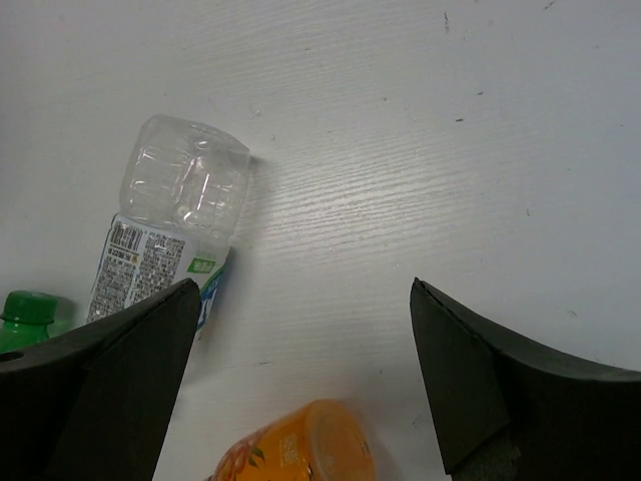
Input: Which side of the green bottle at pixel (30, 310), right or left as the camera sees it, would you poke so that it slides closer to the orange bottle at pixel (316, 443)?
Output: Left.
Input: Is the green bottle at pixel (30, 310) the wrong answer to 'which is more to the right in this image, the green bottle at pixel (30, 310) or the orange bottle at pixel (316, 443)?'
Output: Yes.
